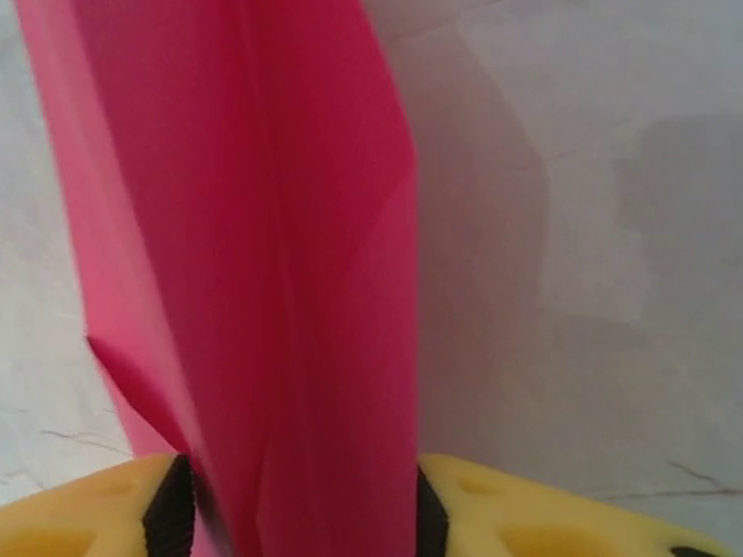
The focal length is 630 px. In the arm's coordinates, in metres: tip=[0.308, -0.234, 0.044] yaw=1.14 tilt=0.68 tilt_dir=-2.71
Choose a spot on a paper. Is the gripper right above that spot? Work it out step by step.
Paper: pixel (231, 144)
Where the gripper would land: (353, 445)
Error right in the image ≈ -0.021 m
Error up in the image ≈ 0.053 m
Image right, in the arm's axes = (cos(yaw), sin(yaw)) = (cos(1.14), sin(1.14)) = (0.418, 0.909)
Image up, in the arm's axes = (-sin(yaw), cos(yaw)) = (-0.909, 0.418)
Move = error right · image right + error up · image up = -0.021 · (0.418, 0.909) + 0.053 · (-0.909, 0.418) = (-0.057, 0.003) m
Goal = tip + move = (0.308, -0.234) + (-0.057, 0.003) = (0.251, -0.231) m
Distance to move = √((-0.057)² + 0.003²) = 0.057 m
Lined up (within 0.02 m)? 0.057 ≥ 0.02, so no
